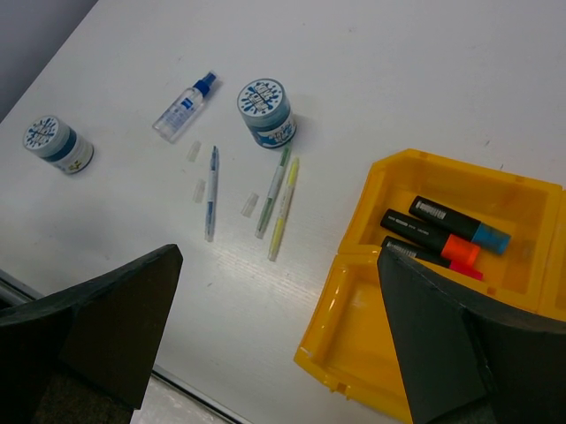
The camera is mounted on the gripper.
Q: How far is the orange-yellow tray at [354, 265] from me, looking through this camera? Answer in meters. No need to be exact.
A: 0.34 m
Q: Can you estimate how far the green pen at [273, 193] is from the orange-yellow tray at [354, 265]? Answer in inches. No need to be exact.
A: 6 in
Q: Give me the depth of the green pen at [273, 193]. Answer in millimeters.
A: 452 mm
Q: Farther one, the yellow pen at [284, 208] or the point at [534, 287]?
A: the yellow pen at [284, 208]
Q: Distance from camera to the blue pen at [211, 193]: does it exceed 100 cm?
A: no
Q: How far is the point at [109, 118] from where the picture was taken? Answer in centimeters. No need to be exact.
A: 59 cm
